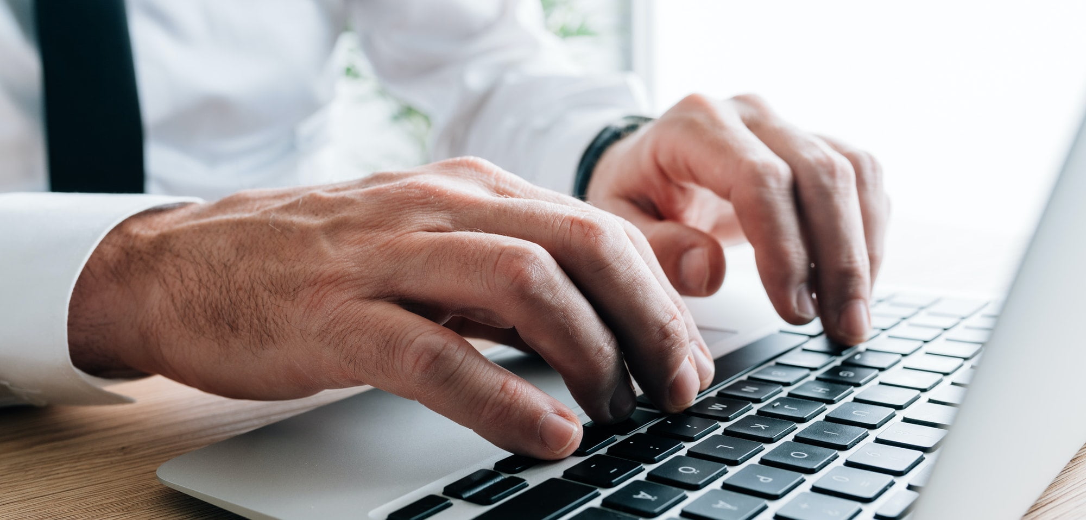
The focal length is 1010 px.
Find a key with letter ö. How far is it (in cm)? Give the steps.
Location: (687, 472)
Endpoints: (648, 474), (726, 471)
Apparent span = sqrt((726 - 648)^2 + (474 - 471)^2) = 78 px
Physical span ≈ 1.5 cm
Depth = focal length * physical span / apparent span = 1010 * 1.5 / 78 = 19.4 cm
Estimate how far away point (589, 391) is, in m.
0.220
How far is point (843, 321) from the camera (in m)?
0.280
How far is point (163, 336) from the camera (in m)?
0.253
